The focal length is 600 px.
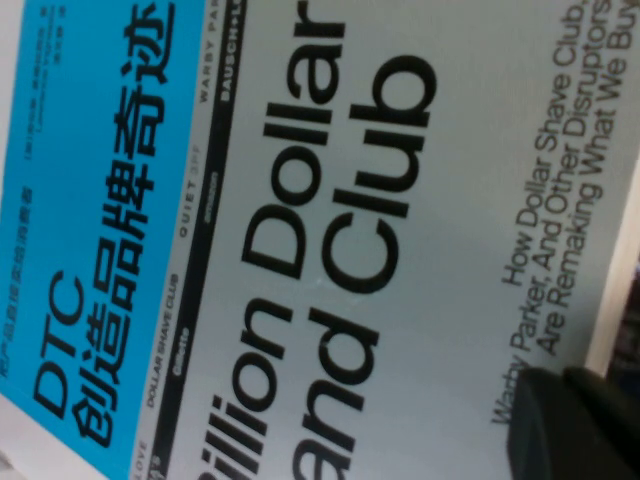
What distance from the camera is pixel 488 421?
129 mm

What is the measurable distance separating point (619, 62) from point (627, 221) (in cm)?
3.0

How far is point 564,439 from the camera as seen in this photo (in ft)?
0.293

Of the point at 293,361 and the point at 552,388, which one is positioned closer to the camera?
the point at 552,388

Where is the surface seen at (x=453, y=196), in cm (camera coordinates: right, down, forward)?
(2.9, -1.2, 13.2)

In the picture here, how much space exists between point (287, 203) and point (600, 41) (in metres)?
0.079

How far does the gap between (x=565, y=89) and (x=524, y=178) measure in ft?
0.061

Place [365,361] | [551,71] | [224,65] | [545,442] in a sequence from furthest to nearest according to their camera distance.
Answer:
[224,65], [365,361], [551,71], [545,442]

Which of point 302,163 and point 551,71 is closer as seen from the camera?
point 551,71

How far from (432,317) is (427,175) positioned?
0.032 m

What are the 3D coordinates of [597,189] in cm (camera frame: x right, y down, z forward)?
(5.3, -1.2, 11.7)

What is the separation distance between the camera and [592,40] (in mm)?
117

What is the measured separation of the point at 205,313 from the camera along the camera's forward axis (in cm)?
17.4

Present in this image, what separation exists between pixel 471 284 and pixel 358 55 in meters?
0.060

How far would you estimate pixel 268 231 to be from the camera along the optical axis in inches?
6.31

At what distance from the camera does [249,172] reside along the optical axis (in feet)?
0.538

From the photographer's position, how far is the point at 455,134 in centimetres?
13.1

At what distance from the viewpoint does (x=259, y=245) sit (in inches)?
6.38

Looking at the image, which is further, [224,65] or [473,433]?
[224,65]

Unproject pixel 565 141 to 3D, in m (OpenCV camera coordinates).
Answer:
(0.048, -0.022, 0.119)

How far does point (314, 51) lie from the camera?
0.152 meters

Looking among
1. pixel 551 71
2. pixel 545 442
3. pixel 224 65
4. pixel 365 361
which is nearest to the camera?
pixel 545 442

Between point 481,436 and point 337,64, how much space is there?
0.092 m
